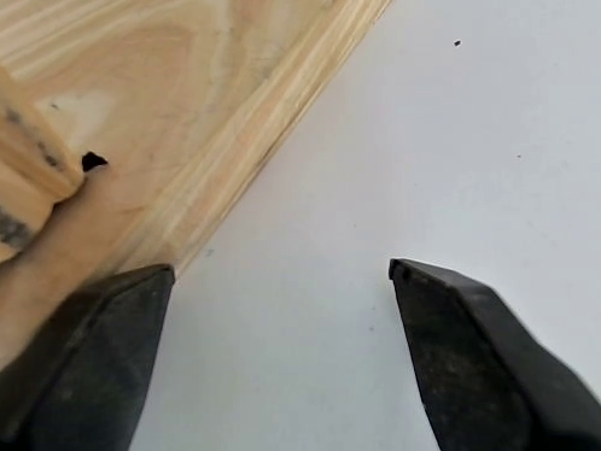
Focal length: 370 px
The range from the camera to point (390, 142) is 13.0 cm.
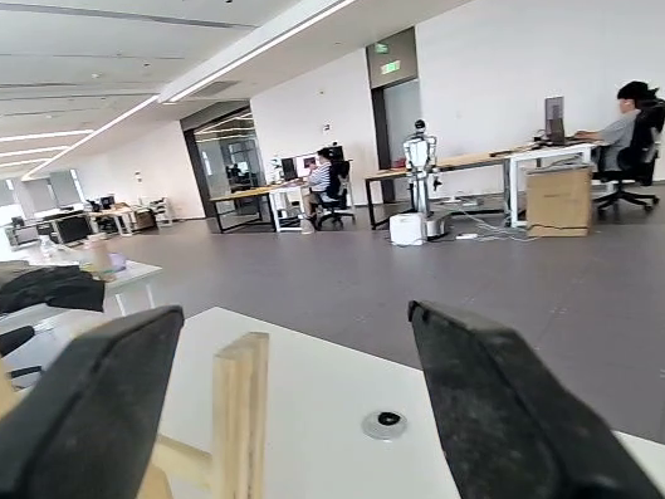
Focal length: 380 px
The range from the camera to point (60, 360) is 6.2 cm.
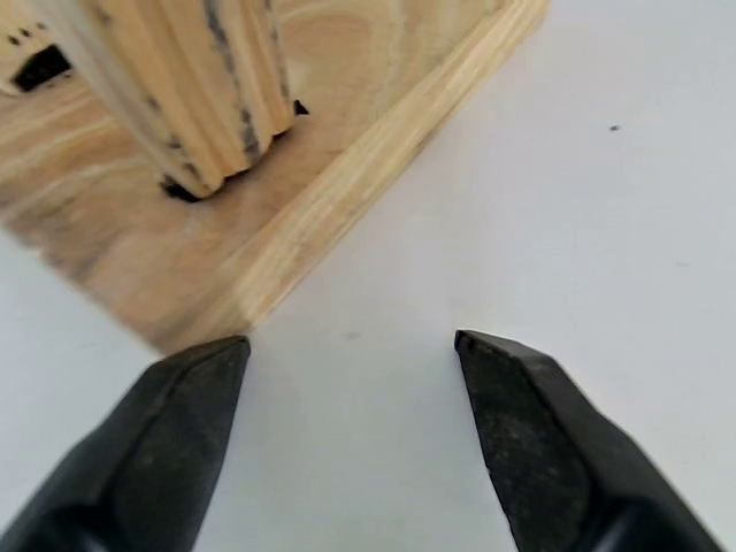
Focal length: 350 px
The range from the camera to point (248, 404) is 9.5 cm.
